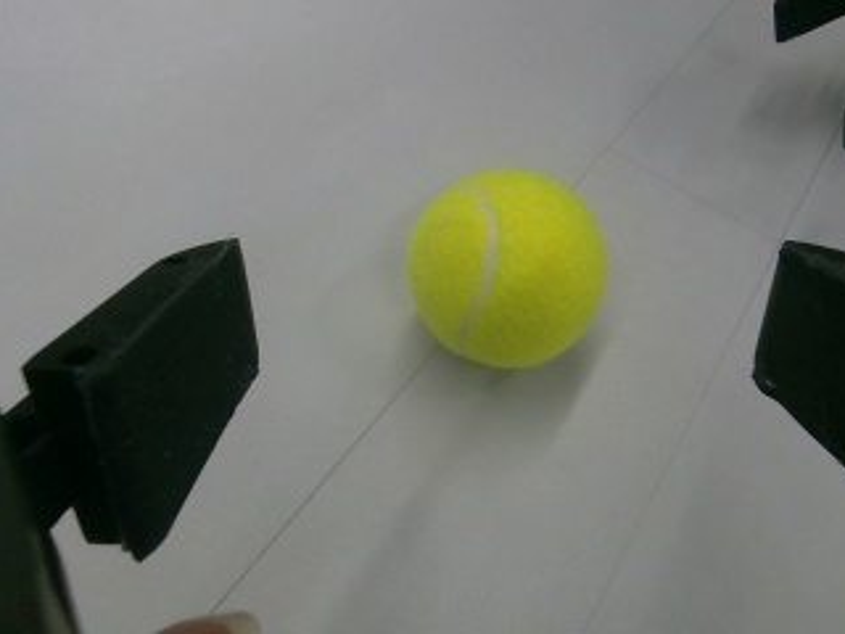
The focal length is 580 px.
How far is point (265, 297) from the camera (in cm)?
21.8
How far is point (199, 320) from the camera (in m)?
0.08
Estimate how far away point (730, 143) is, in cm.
30.0
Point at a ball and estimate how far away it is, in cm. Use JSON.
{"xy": [508, 268], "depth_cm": 16.5}
